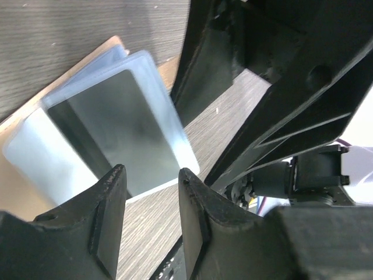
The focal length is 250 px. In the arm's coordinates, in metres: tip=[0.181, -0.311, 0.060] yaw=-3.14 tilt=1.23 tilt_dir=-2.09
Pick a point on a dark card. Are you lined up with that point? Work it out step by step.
Dark card: pixel (121, 125)
Where the gripper would land if it went straight down: (97, 170)
Error right in the picture ≈ -0.010 m, ignoring height (the point only appears right of the landing spot because of the viewpoint)
Error up in the picture ≈ 0.028 m
Picture right, in the arm's axes = (cos(yaw), sin(yaw)) = (cos(-3.14), sin(-3.14)) = (-1.000, -0.002)
Picture up, in the arm's axes = (-sin(yaw), cos(yaw)) = (0.002, -1.000)
Move = error right · picture right + error up · picture up = -0.010 · (-1.000, -0.002) + 0.028 · (0.002, -1.000) = (0.010, -0.028) m
Goal = tip + move = (0.181, -0.311) + (0.010, -0.028) = (0.191, -0.339) m
Length of the move = √(0.010² + (-0.028)²) = 0.030 m
Lined up (within 0.02 m)? 0.030 ≥ 0.02, so no
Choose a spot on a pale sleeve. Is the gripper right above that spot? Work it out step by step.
Pale sleeve: pixel (40, 160)
Where the gripper would land if it went straight down: (97, 170)
Error right in the picture ≈ -0.045 m
Error up in the picture ≈ 0.006 m
Picture right, in the arm's axes = (cos(yaw), sin(yaw)) = (cos(-3.14), sin(-3.14)) = (-1.000, -0.002)
Picture up, in the arm's axes = (-sin(yaw), cos(yaw)) = (0.002, -1.000)
Move = error right · picture right + error up · picture up = -0.045 · (-1.000, -0.002) + 0.006 · (0.002, -1.000) = (0.045, -0.006) m
Goal = tip + move = (0.181, -0.311) + (0.045, -0.006) = (0.226, -0.317) m
Length of the move = √(0.045² + (-0.006)²) = 0.045 m
Lined up (within 0.02 m)? 0.045 ≥ 0.02, so no
